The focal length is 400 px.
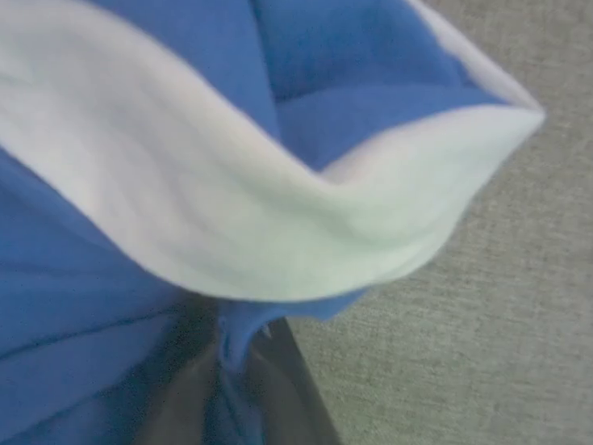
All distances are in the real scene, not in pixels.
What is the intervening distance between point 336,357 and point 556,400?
0.186 feet

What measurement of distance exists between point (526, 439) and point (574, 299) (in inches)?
1.46

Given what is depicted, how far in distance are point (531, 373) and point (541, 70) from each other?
74 mm

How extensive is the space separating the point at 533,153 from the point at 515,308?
0.038m

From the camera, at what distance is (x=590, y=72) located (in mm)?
113

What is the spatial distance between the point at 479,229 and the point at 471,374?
3.6cm

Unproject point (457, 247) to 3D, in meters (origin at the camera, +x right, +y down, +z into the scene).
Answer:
(0.038, 0.006, 0.105)

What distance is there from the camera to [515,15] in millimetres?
110

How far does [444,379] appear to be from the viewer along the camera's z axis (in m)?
0.104

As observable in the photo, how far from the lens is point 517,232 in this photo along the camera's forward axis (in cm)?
10.8

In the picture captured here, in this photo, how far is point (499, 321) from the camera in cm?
10.7

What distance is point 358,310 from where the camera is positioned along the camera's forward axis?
0.101 meters

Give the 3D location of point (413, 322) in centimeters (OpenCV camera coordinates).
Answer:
(2.8, 2.5, 10.3)

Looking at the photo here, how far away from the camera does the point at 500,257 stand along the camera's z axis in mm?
107

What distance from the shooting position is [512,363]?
0.108 m

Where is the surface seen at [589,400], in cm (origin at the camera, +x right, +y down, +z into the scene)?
(7.3, 4.5, 11.1)

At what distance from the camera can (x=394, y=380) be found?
102 millimetres

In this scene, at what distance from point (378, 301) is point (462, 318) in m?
0.021
